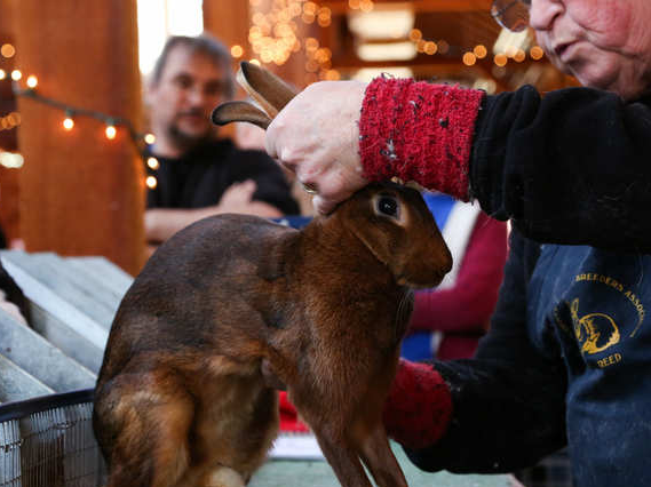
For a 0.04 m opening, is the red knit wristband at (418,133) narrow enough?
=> no
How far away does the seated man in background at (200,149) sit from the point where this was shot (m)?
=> 3.20 m.
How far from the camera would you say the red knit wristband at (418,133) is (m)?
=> Roughly 1.42 m.
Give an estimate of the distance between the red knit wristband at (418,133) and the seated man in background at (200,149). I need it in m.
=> Somewhere around 1.82 m.
